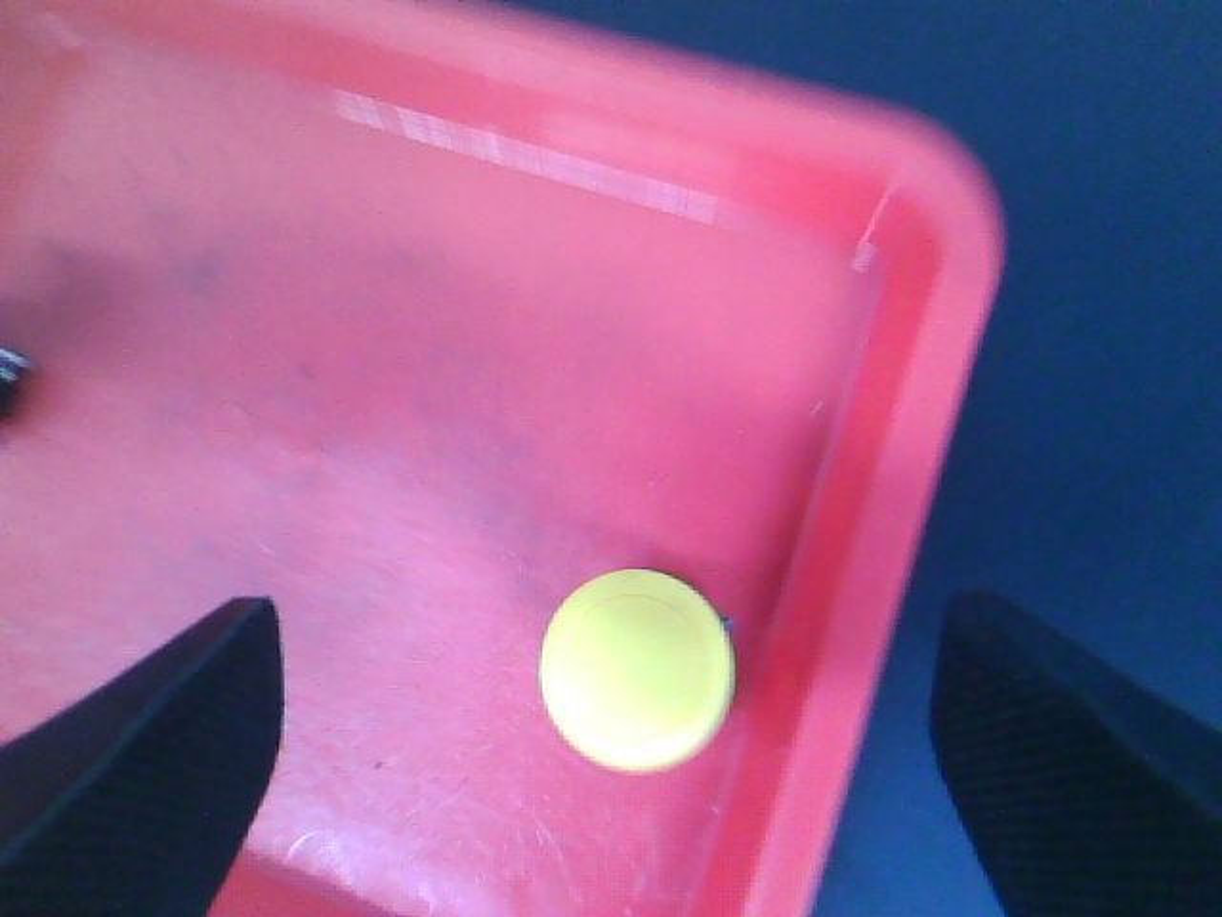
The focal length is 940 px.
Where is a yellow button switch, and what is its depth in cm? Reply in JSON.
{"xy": [638, 658], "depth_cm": 19.6}
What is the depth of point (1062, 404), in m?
0.272
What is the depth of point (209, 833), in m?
0.093
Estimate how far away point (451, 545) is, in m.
0.278
